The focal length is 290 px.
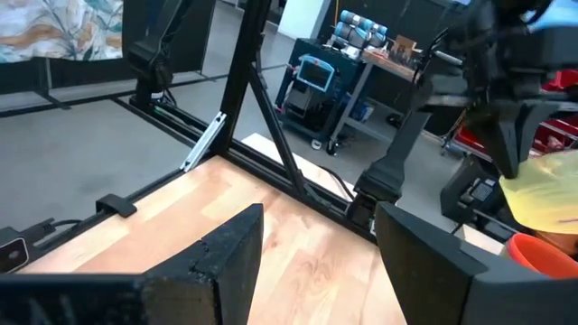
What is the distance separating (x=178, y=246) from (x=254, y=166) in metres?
0.275

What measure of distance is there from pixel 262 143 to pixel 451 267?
29.67 inches

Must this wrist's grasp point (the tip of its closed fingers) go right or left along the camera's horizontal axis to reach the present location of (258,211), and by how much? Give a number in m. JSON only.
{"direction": "left", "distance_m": 0.021}

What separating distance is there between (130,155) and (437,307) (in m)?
2.097

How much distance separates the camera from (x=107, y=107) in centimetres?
224.2

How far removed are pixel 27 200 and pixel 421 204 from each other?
278.5 centimetres

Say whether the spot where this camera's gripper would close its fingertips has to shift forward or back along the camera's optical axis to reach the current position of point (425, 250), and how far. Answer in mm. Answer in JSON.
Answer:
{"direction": "back", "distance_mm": 36}

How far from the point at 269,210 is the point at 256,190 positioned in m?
0.065

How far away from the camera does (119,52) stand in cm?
211.2

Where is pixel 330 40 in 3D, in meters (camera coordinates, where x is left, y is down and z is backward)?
(-0.358, -1.092, -2.569)

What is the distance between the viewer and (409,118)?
56.1 cm

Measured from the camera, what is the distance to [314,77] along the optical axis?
254.7 centimetres

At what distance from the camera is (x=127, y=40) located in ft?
6.907

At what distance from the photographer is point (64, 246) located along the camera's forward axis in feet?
1.307

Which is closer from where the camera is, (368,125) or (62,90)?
(62,90)

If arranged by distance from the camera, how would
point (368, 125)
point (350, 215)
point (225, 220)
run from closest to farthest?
point (225, 220), point (350, 215), point (368, 125)

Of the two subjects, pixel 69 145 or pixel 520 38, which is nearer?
pixel 520 38

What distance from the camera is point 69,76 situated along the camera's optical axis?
6.703 feet

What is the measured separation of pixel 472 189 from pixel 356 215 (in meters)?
2.403

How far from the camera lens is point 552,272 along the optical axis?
43.2 cm

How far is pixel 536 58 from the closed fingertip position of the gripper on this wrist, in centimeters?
28.4

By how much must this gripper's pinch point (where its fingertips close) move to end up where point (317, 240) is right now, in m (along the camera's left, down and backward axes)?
(-0.045, 0.131, -0.470)

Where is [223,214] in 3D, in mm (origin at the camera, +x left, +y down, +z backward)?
(123, 93, -551)

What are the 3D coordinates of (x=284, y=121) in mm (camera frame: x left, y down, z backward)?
(51, -419, -2853)

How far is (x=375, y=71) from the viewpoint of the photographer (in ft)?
8.480

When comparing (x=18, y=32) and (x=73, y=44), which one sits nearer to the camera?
(x=18, y=32)

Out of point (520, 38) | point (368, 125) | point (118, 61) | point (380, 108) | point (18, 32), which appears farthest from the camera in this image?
point (380, 108)
